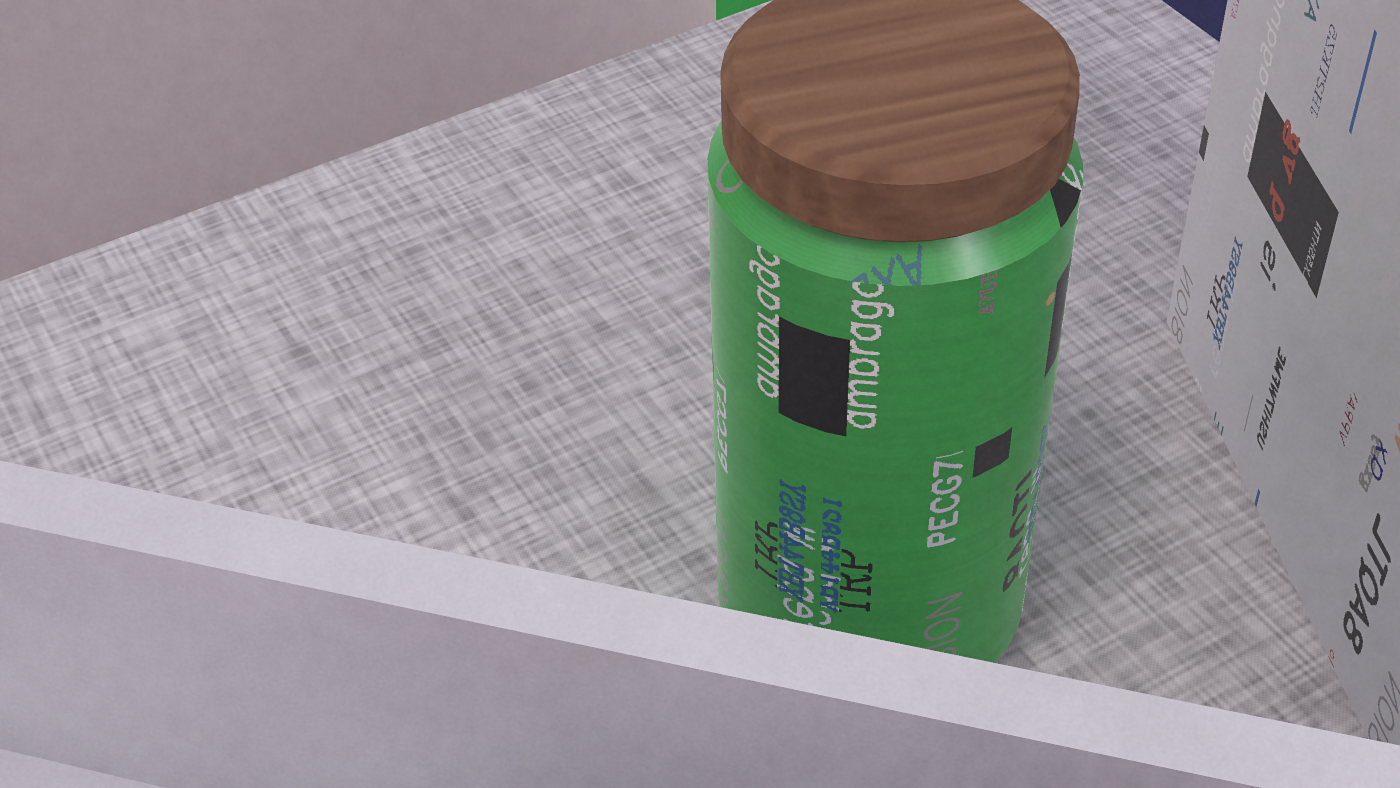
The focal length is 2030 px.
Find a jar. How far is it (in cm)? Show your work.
Position in the image: (888, 311)
Edges: (710, 289), (1060, 339)
Size in pixels = √((1060 − 710)² + (339 − 289)²) = 354 px
True size ≈ 6.0 cm
Depth = focal length × true size / size in pixels = 2030 × 6.0 / 354 = 34.4 cm
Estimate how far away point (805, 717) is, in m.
0.315
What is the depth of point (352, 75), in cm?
77.3
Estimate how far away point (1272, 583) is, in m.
0.420
